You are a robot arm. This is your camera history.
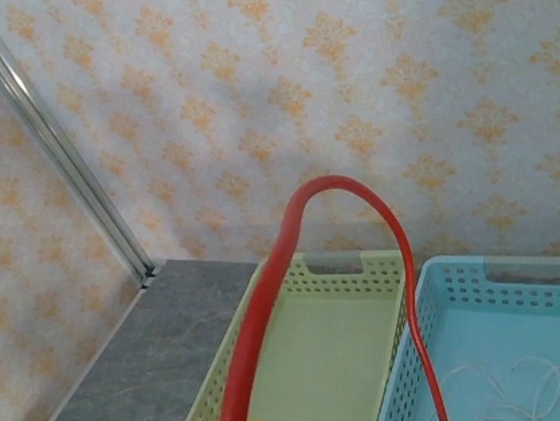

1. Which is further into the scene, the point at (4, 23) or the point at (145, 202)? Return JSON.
{"answer": "point at (145, 202)"}
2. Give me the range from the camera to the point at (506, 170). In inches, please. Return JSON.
{"answer_in": 23.7}
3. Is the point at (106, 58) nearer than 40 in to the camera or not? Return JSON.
{"answer": true}
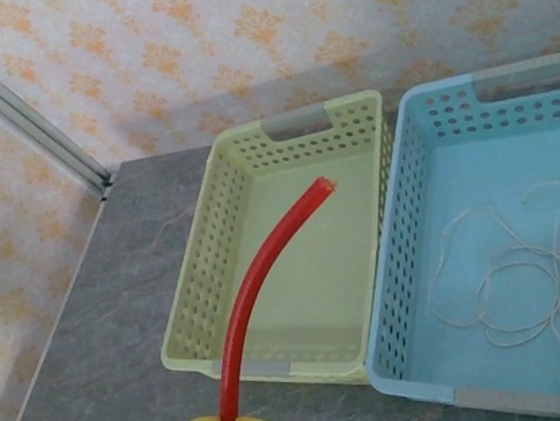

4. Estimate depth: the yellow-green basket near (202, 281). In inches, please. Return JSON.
{"answer_in": 22.2}
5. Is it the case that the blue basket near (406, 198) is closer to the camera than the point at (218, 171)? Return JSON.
{"answer": true}
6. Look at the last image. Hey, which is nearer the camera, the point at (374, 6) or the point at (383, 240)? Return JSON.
{"answer": "point at (383, 240)"}
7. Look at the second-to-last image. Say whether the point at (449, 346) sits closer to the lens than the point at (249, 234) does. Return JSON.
{"answer": true}
